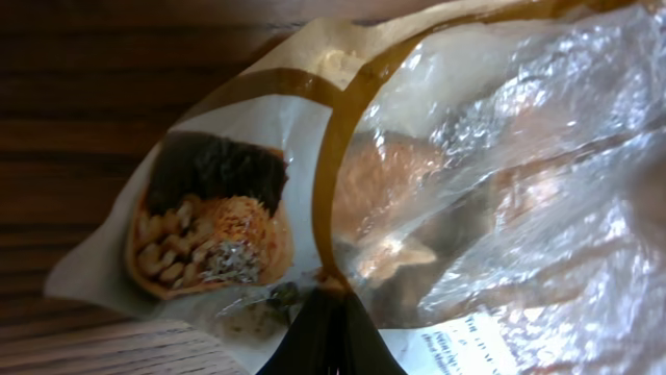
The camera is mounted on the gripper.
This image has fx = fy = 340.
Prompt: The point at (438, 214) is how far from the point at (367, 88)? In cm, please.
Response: about 4.3 cm

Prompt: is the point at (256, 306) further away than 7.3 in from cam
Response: no

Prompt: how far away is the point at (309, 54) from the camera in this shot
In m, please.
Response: about 0.074 m

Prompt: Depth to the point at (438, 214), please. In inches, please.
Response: about 3.9 in

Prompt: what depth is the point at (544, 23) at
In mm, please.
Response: about 90 mm

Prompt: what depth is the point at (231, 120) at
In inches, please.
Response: about 2.9 in

